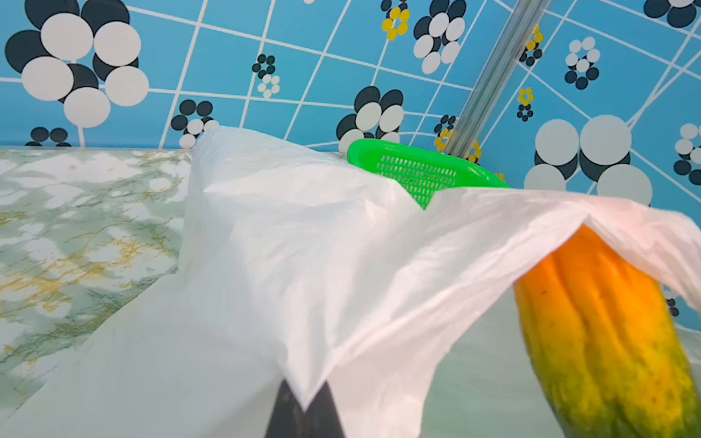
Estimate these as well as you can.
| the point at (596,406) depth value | 17.4 cm |
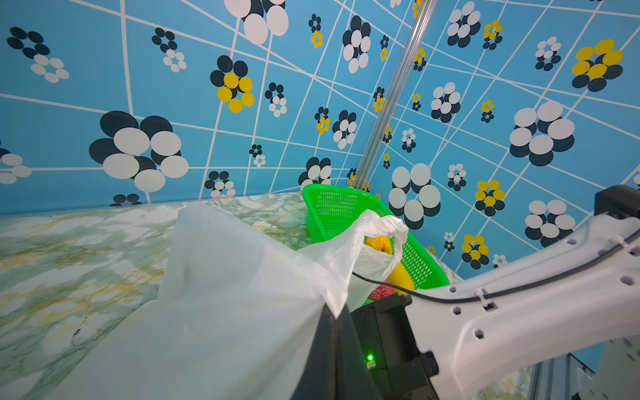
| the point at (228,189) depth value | 64.5 cm |
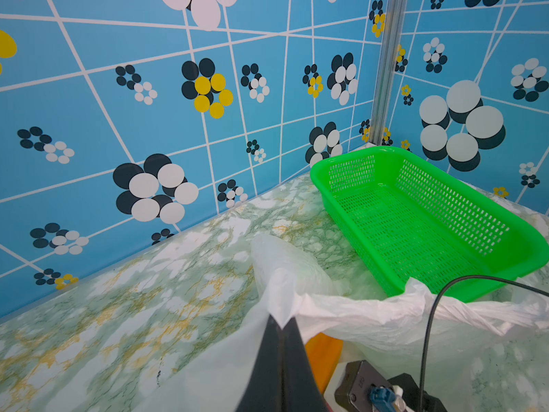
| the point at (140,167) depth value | 48.0 cm |
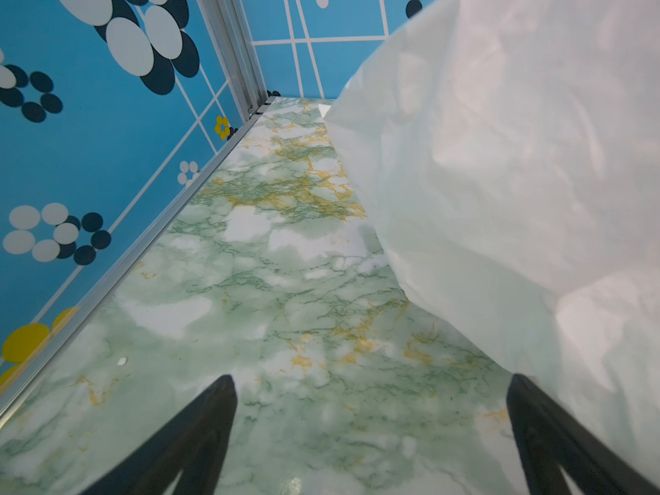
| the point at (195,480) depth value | 8.7 cm |
